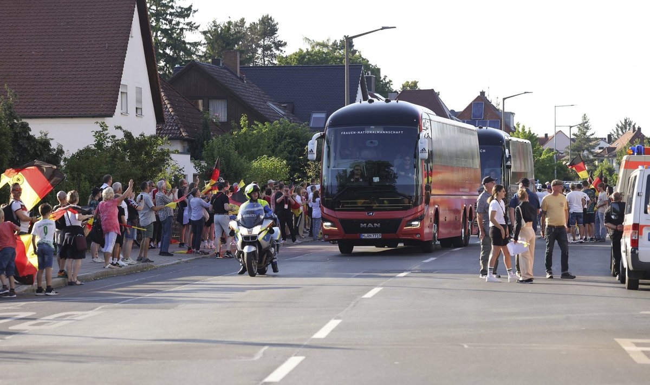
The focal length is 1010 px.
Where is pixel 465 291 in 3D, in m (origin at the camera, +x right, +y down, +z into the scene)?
(2.15, 1.51, 15.36)

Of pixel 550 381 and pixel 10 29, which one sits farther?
pixel 10 29

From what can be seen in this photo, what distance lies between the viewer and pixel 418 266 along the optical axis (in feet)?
67.5

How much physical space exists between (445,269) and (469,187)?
11.3 m

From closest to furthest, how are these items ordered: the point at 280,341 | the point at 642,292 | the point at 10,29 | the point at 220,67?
the point at 280,341, the point at 642,292, the point at 10,29, the point at 220,67

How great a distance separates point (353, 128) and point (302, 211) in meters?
9.27

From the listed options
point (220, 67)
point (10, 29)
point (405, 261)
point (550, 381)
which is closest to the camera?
point (550, 381)

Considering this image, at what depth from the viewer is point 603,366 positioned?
8641 millimetres

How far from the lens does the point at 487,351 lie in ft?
31.1

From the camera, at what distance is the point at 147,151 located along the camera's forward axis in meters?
28.3

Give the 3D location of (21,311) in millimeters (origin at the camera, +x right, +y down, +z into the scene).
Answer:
(-4095, 1607, 13570)

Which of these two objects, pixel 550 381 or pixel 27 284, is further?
pixel 27 284

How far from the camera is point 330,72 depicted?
7806 centimetres

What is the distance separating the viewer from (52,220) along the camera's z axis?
1619 centimetres

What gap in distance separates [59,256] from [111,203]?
2037 mm

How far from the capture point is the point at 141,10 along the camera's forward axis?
136 ft

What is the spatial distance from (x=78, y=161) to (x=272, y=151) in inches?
939

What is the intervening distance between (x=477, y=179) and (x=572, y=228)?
3413 mm

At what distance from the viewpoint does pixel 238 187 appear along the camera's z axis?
2791 centimetres

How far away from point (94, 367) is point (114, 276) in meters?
10.6

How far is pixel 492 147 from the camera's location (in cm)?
3925

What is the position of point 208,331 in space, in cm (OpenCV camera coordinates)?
(-127, 152, 1100)
